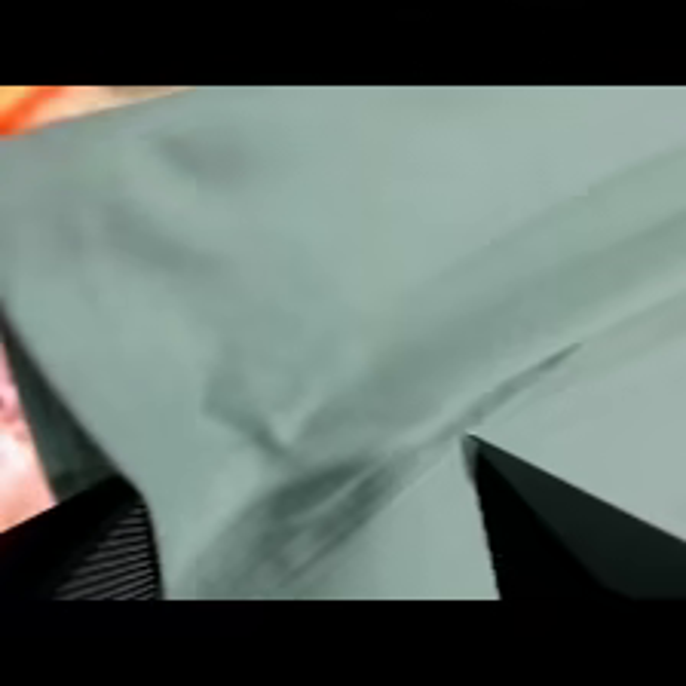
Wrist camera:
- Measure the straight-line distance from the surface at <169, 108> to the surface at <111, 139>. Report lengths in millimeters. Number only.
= 16
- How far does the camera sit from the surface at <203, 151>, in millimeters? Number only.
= 189
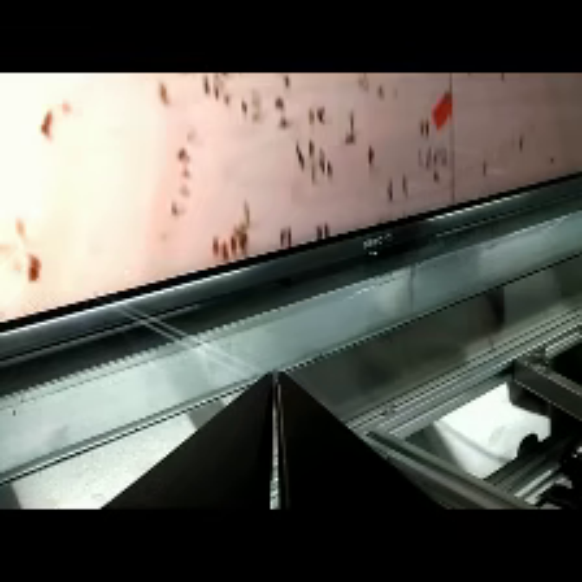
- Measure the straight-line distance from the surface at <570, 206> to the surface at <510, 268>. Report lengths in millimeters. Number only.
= 104
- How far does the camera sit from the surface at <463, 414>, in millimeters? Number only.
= 482
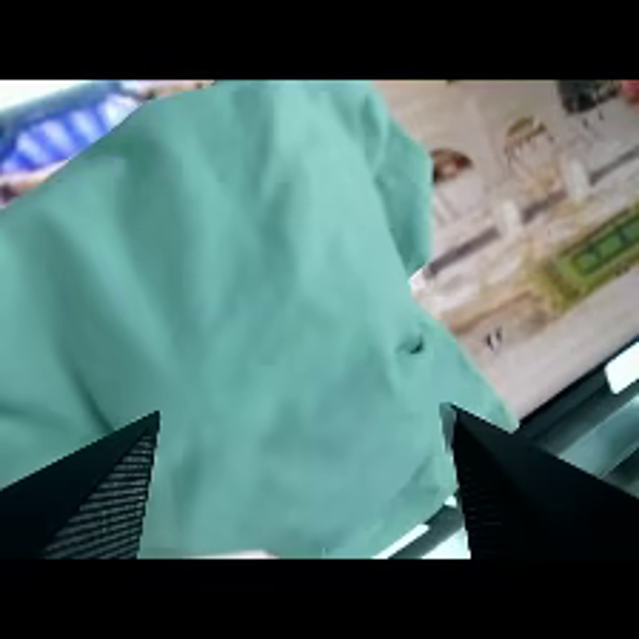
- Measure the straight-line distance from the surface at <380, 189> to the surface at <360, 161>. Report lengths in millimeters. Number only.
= 26
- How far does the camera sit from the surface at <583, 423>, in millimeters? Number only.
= 535
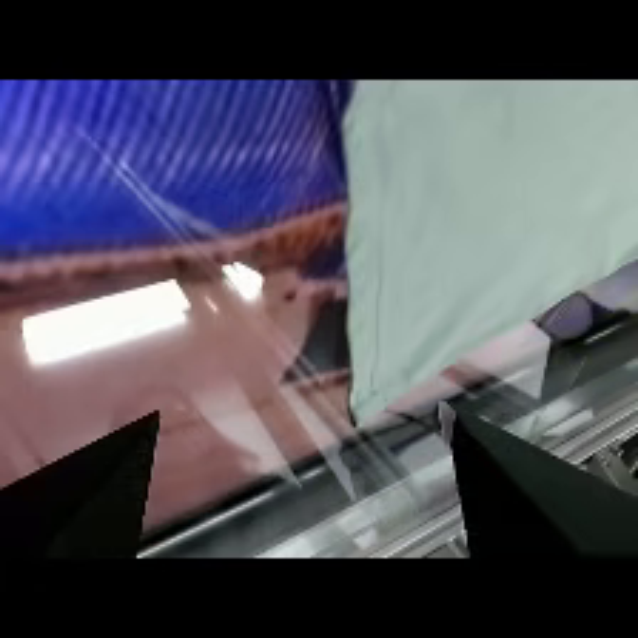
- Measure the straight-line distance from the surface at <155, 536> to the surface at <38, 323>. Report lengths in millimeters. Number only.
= 152
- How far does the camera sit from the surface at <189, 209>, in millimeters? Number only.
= 232
